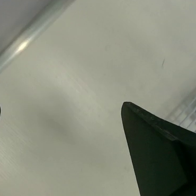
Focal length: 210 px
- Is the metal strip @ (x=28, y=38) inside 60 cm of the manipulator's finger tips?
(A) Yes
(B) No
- A
